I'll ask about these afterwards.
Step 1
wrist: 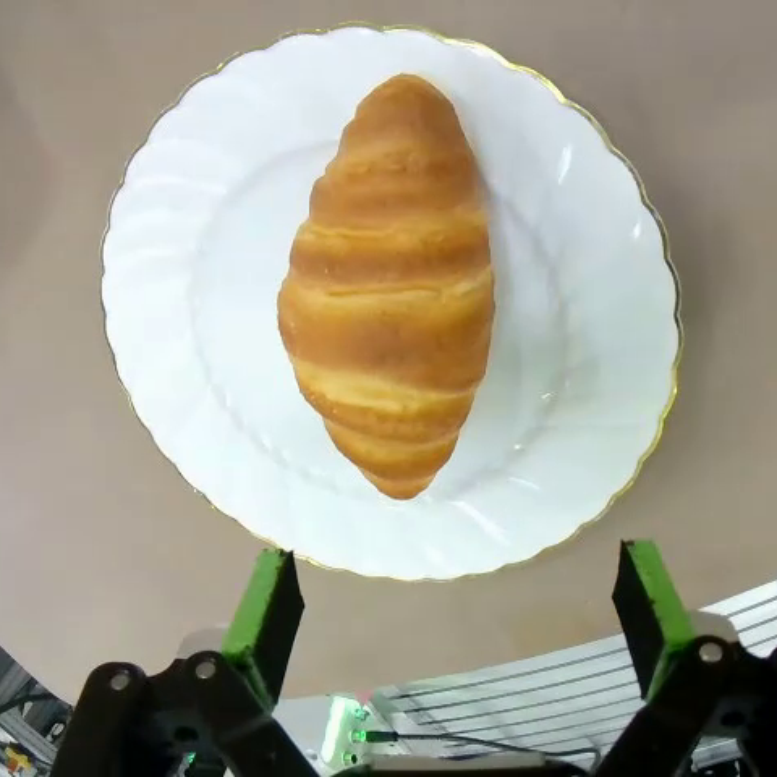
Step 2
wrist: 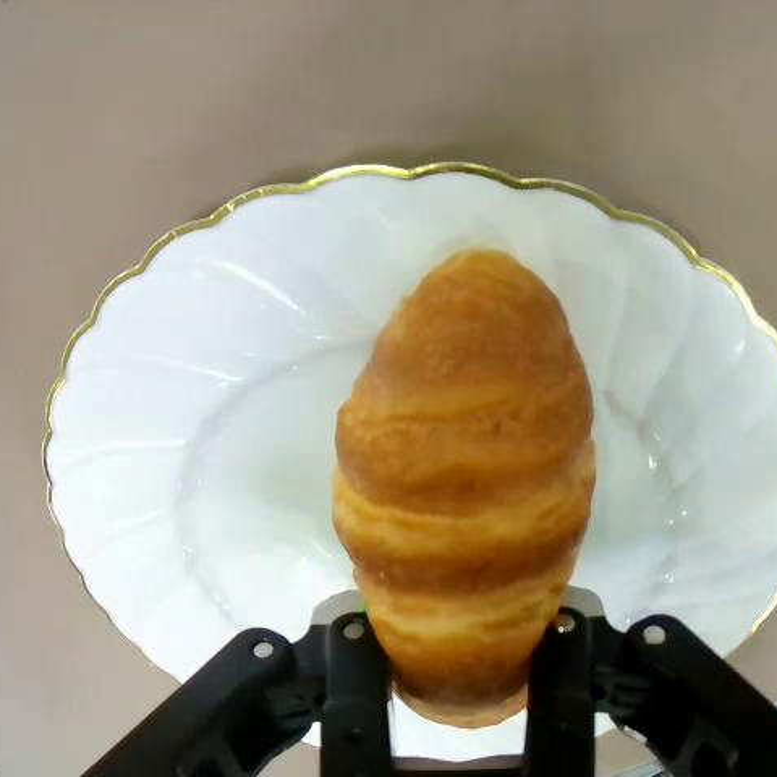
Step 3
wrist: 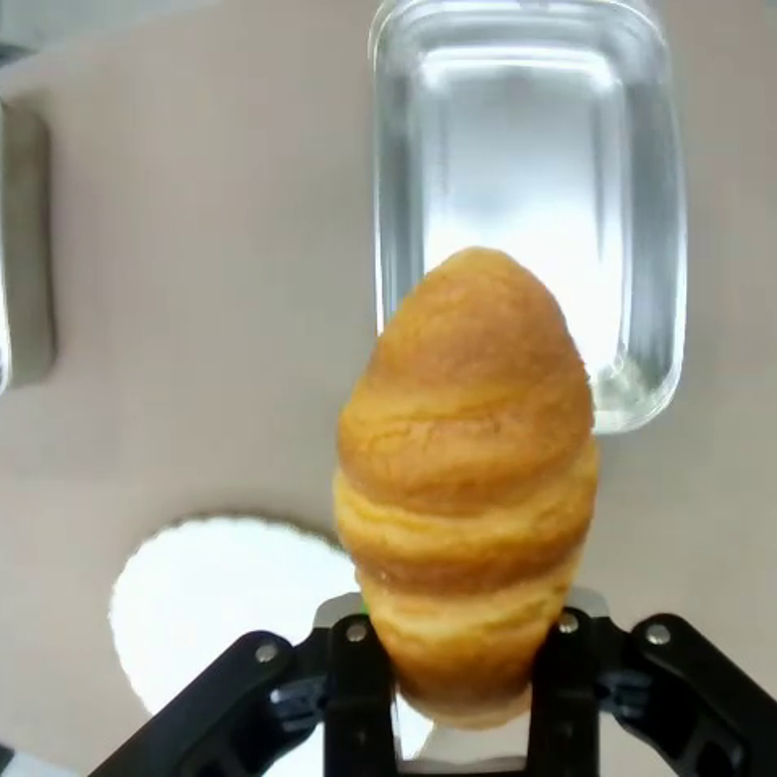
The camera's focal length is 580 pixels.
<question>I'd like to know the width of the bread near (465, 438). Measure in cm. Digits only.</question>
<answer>5</answer>
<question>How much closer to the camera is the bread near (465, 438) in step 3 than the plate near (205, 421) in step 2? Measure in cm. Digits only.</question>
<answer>5</answer>
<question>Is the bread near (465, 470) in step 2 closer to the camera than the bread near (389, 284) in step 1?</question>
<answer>Yes.</answer>
